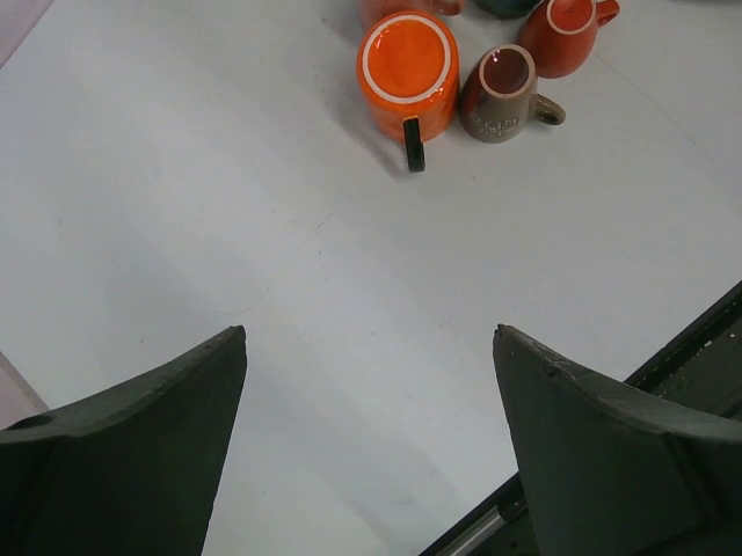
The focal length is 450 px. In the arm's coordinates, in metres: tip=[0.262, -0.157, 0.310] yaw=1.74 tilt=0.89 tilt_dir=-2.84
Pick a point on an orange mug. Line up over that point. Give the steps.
Orange mug: at (408, 52)
Where the gripper would land: (423, 298)
Offset right in the picture ≈ -0.004 m
Offset up in the picture ≈ 0.200 m
Picture right, in the arm's axes = (cos(yaw), sin(yaw)) = (cos(1.74), sin(1.74)) = (-0.168, 0.986)
Picture up, in the arm's axes = (-sin(yaw), cos(yaw)) = (-0.986, -0.168)
Move = offset right · picture right + offset up · picture up = -0.004 · (-0.168, 0.986) + 0.200 · (-0.986, -0.168) = (-0.197, -0.038) m
New position = tip + move = (0.262, -0.157) + (-0.197, -0.038) = (0.065, -0.195) m
Distance to move = √((-0.197)² + (-0.038)²) = 0.201 m
Lined up already (within 0.02 m)? 0.201 ≥ 0.02, so no
